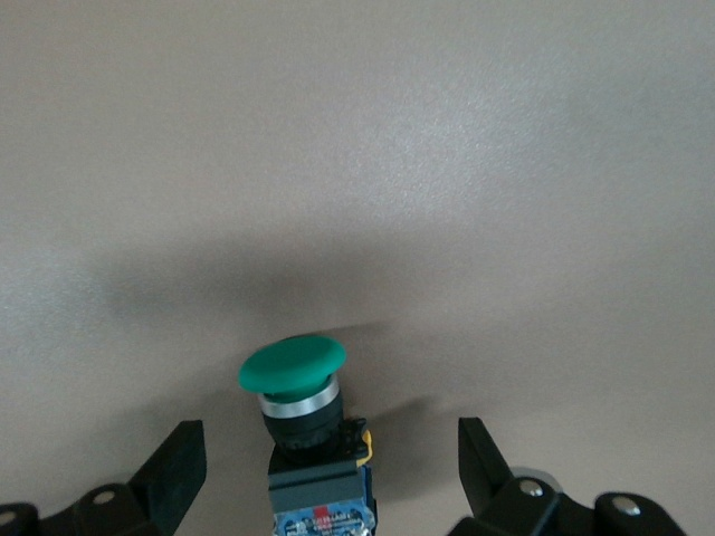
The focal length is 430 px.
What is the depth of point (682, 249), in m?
0.169
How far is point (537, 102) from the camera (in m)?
0.162
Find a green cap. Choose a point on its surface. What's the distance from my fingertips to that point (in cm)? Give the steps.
Where the fingertips would meet: at (331, 427), depth ≈ 16.4 cm
Green cap: at (292, 369), depth ≈ 15.7 cm
Forward = object depth - fingertip depth = 15.7 - 16.4 = -0.7 cm
Right of the fingertips ≈ -1.4 cm
Down from the fingertips ≈ -2.4 cm
Straight-line distance = √(forward² + right² + down²) = √((-0.7)² + (-1.4)² + (-2.4)²) = 2.9 cm
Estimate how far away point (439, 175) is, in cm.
16.5
